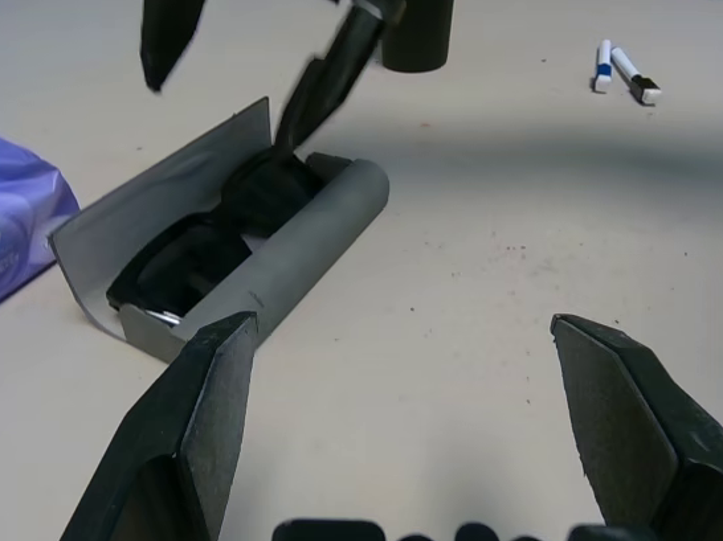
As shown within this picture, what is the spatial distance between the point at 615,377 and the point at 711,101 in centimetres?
38.6

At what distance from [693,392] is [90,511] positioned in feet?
0.67

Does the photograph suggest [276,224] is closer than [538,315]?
No

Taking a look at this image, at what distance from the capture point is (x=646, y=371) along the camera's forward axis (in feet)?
0.29

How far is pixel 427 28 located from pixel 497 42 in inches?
4.29

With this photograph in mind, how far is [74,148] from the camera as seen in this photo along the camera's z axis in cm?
38.5

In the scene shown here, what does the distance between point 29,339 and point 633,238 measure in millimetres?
298

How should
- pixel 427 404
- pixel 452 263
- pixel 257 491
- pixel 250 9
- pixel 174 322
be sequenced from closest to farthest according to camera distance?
pixel 257 491 < pixel 427 404 < pixel 174 322 < pixel 452 263 < pixel 250 9

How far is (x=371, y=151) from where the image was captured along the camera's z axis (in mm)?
354

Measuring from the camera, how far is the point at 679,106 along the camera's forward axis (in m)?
0.38

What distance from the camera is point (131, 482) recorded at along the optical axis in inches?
2.71

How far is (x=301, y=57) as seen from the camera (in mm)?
510

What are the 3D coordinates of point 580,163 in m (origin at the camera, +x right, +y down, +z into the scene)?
(0.137, -0.067, 0.326)

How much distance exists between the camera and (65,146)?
0.39 m

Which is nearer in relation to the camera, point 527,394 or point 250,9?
point 527,394

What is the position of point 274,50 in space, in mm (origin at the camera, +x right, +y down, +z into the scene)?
(-88, -224, 528)

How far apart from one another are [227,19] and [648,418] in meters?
0.67

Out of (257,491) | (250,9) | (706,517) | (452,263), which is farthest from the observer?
(250,9)

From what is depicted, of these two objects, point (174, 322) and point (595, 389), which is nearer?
point (595, 389)

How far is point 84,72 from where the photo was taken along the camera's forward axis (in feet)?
1.70

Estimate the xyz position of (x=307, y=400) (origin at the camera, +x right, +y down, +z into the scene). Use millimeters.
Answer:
(-21, 50, 202)

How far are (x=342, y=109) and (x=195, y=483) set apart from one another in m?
0.37

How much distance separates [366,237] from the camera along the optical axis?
28.1cm
